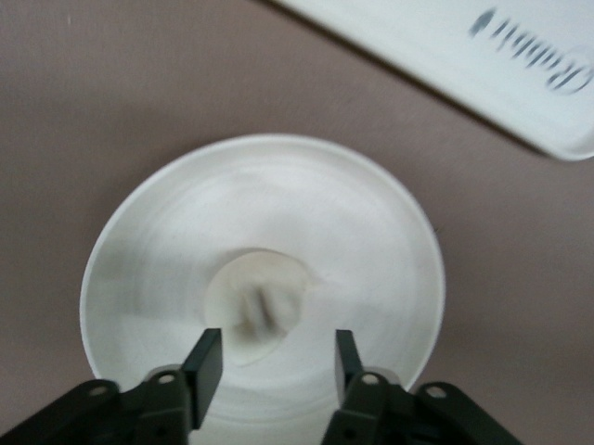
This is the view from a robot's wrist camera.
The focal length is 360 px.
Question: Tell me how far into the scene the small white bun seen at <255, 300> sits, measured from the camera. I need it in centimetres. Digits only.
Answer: 20.6

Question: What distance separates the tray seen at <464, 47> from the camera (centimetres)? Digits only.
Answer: 19.3

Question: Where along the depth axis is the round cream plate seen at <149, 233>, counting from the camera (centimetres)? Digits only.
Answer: 18.4

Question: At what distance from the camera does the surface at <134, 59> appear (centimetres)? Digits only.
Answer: 17.1

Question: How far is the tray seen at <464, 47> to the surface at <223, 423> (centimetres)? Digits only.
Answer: 25.5

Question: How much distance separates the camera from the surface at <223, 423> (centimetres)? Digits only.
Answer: 21.4

